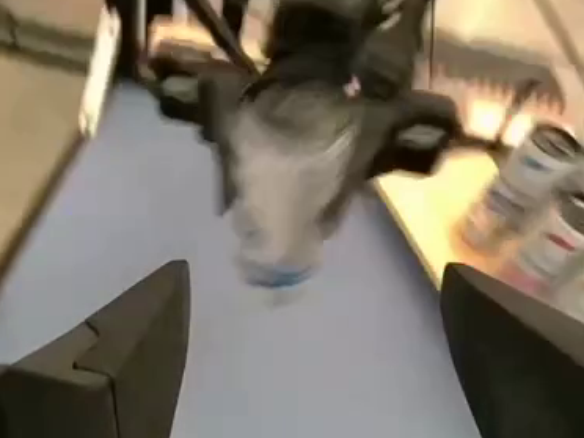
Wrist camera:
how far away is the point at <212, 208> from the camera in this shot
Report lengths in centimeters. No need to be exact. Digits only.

61

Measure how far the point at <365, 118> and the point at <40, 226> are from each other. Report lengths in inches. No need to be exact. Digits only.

17

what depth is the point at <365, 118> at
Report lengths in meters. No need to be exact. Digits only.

0.25

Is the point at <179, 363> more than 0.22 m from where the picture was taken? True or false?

false

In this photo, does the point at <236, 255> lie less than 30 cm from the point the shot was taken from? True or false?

false

